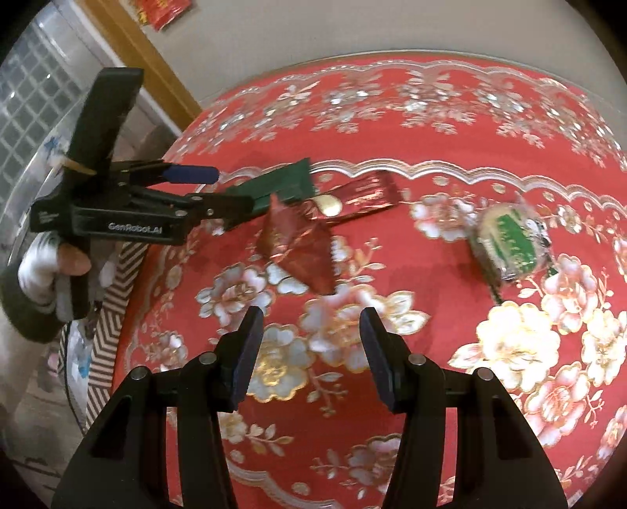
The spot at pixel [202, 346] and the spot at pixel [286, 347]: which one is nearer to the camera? The spot at pixel [286, 347].
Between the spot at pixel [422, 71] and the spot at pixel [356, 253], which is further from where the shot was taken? The spot at pixel [422, 71].
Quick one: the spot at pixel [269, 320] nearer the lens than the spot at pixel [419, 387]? No.
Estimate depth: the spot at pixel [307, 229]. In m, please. 0.147 m.
